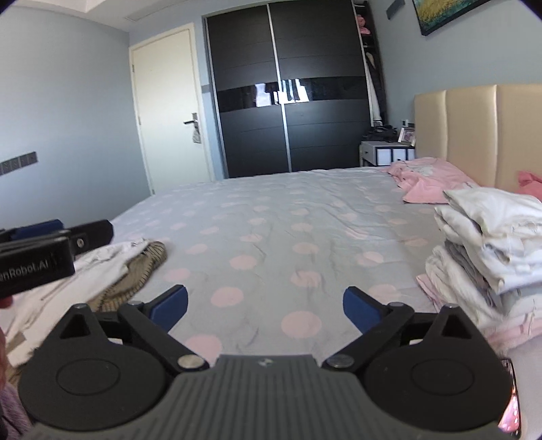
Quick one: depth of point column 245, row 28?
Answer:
roughly 203 cm
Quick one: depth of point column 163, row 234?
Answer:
roughly 94 cm
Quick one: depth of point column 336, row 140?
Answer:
roughly 239 cm
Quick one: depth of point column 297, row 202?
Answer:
roughly 108 cm
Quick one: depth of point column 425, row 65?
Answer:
roughly 121 cm
